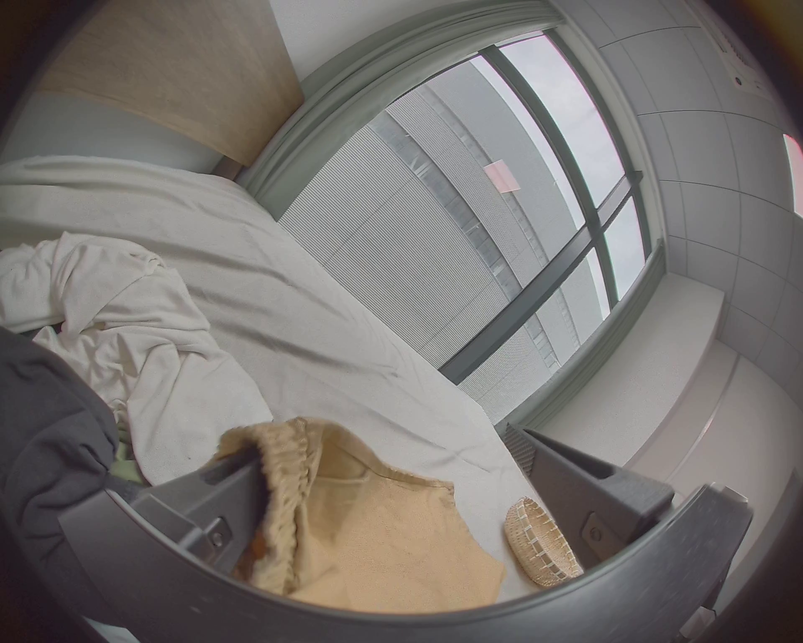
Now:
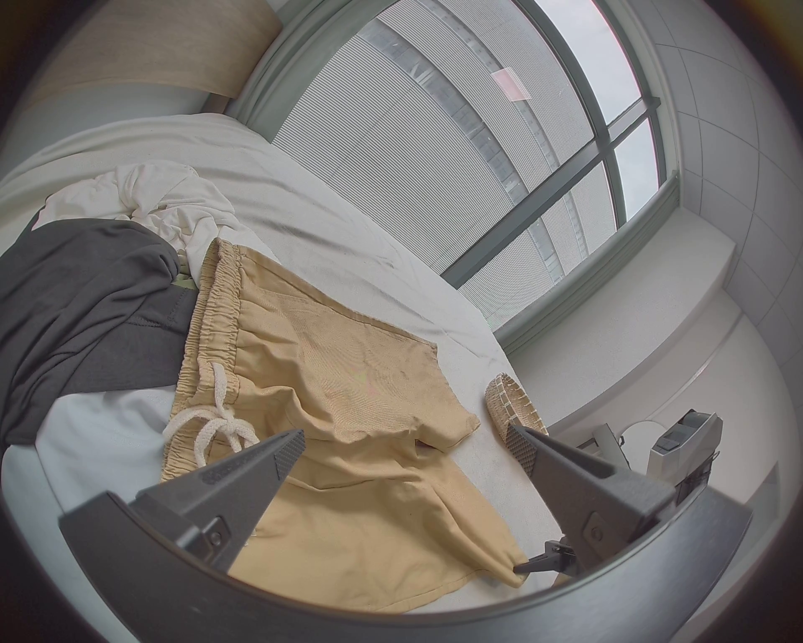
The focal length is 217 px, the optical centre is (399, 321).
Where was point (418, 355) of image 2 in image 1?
[436, 505]
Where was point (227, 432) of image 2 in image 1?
out of view
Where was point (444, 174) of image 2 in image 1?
[446, 270]
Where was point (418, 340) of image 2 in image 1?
[434, 485]
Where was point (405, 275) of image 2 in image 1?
[409, 385]
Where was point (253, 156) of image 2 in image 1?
[253, 236]
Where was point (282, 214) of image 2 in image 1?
[275, 320]
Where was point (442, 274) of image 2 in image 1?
[440, 368]
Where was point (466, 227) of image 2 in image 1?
[466, 322]
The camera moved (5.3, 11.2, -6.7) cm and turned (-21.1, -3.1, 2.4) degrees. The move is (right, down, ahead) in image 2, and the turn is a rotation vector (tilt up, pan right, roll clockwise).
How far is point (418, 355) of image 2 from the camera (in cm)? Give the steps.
In image 1: (436, 505)
Lens distortion: too large to triangulate
Depth ≈ 46.0 cm
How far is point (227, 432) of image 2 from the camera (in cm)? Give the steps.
In image 1: out of view, so can't triangulate
Depth ≈ 11.0 cm
